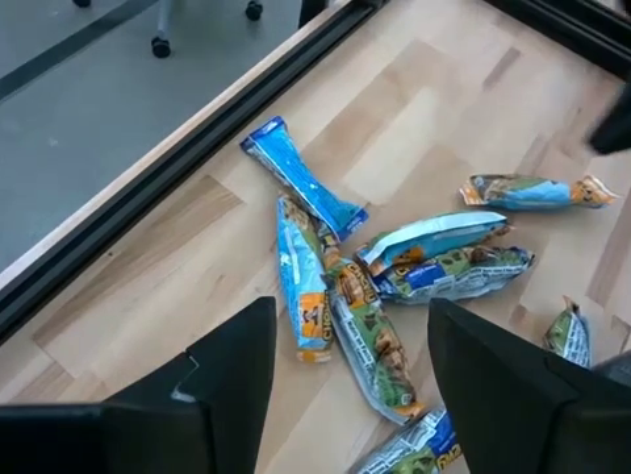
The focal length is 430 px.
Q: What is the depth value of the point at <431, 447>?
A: 26.1 centimetres.
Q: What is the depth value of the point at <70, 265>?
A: 29.2 centimetres.
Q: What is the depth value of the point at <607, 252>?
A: 37.0 centimetres.
